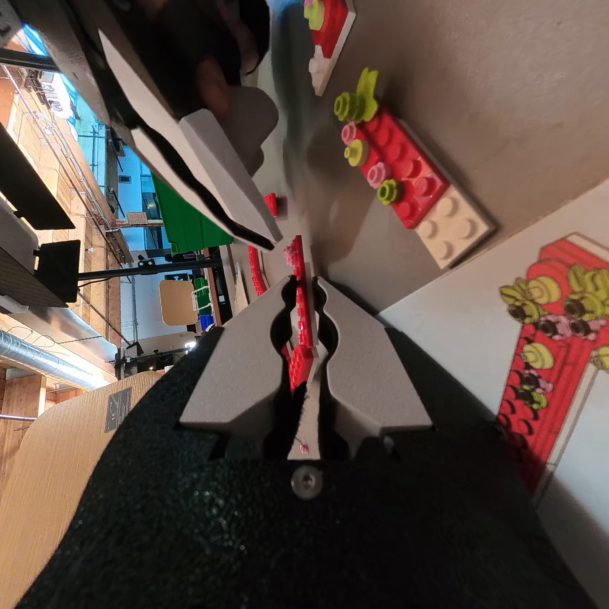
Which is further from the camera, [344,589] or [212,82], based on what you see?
[212,82]

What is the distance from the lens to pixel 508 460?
0.06 metres

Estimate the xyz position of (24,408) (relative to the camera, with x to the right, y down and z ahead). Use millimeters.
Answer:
(-3702, 1368, 3376)

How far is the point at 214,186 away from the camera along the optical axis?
0.12 meters

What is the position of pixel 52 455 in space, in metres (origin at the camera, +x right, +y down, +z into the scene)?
(-0.399, 0.239, 0.405)

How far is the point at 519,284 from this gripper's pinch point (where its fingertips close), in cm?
10.6

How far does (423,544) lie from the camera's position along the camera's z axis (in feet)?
0.14

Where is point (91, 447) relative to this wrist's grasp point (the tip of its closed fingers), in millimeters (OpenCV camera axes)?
(-338, 242, 254)

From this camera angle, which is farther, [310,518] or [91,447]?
[91,447]

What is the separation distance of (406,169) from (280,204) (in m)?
0.14

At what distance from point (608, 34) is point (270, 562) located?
0.10m

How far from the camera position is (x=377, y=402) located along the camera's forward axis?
6.9 cm

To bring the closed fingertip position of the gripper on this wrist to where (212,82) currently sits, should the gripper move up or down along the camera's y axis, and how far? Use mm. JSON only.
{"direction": "up", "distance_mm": 83}

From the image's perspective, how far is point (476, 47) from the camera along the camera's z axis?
60 mm

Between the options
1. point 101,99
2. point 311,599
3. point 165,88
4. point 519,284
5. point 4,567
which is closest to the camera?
point 311,599

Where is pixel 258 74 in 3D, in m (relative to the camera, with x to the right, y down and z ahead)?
(-0.037, -0.185, 0.206)

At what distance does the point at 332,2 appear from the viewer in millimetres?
94

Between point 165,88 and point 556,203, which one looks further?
point 165,88

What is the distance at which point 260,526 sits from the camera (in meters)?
0.04

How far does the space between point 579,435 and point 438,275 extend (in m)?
0.05

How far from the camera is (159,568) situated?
0.130 feet

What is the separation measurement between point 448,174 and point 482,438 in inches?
2.72

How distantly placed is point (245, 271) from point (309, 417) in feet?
0.82

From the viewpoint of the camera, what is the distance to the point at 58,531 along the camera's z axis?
0.34 m

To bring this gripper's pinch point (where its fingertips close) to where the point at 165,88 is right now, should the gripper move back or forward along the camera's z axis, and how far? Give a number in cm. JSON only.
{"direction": "back", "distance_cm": 5.4}

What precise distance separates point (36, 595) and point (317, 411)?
16.3cm

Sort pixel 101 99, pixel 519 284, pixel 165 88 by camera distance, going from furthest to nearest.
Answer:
pixel 101 99
pixel 165 88
pixel 519 284
